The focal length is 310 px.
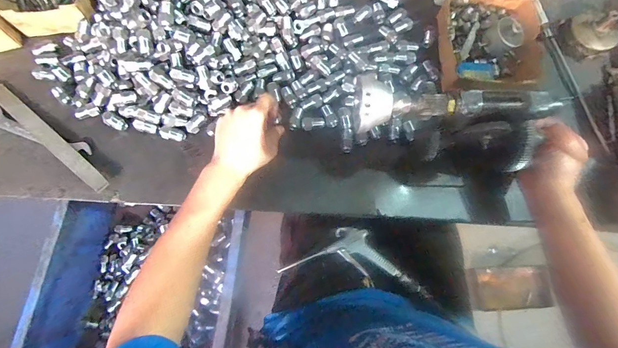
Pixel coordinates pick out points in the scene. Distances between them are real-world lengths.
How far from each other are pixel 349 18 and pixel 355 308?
0.480 m

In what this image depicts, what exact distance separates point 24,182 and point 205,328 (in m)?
0.374

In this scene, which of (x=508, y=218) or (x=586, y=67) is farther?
(x=586, y=67)

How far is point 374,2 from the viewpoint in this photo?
53.5 centimetres

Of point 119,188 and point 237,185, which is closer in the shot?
point 237,185

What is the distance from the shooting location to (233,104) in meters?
0.475

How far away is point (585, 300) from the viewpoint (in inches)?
14.60

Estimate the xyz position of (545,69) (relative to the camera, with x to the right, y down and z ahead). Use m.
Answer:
(0.405, -0.178, 0.546)

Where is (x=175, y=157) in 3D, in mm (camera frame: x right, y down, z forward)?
(-199, -25, 464)

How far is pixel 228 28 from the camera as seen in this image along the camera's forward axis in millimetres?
465

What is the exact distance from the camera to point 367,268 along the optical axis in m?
0.542

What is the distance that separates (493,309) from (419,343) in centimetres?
80.7

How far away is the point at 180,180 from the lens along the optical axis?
18.08 inches

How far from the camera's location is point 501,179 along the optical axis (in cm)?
45.8

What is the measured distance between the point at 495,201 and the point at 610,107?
0.246 m

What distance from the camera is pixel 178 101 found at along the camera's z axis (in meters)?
0.444

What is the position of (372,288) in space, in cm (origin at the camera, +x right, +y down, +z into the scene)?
(10.8, 19.3, 53.0)

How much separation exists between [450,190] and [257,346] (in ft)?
1.306

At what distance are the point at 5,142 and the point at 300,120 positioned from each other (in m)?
0.442

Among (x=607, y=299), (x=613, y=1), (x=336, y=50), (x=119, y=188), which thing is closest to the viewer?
(x=607, y=299)

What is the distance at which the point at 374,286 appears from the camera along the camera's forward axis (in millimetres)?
531

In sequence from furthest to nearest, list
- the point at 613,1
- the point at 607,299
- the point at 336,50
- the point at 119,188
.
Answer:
the point at 613,1 → the point at 336,50 → the point at 119,188 → the point at 607,299

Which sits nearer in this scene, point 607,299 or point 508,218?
point 607,299
